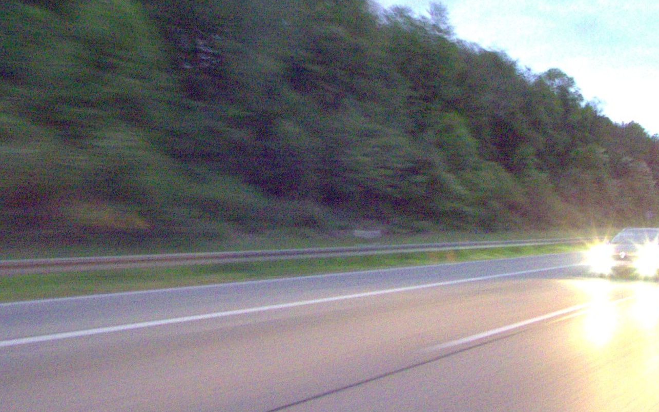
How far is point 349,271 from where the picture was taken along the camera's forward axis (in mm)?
17099

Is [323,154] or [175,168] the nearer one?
[175,168]

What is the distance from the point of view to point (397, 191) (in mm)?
40336

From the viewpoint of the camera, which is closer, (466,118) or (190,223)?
(190,223)

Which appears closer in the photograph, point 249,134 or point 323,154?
point 249,134

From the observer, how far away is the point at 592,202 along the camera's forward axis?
68.3 m

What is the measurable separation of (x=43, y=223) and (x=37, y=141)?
308cm

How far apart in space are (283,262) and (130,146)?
9021mm

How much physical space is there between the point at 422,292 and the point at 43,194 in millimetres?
15201

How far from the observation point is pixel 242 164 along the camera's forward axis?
105ft

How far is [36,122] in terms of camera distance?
21178 mm

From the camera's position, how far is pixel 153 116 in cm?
2879

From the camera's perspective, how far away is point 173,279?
12895 mm

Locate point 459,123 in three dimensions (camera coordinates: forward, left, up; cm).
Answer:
(4992, -1220, 749)

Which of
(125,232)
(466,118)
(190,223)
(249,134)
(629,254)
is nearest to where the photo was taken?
(629,254)

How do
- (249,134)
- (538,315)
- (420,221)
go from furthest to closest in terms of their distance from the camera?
(420,221), (249,134), (538,315)

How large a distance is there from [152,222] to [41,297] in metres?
10.6

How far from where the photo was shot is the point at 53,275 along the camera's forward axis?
11145mm

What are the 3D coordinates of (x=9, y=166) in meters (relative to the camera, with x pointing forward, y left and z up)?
(18.45, 12.21, 1.47)

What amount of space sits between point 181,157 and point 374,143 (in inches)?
557

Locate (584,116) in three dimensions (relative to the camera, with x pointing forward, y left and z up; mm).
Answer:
(76415, -35855, 12224)

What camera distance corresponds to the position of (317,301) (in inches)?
395

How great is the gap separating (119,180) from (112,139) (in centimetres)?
197
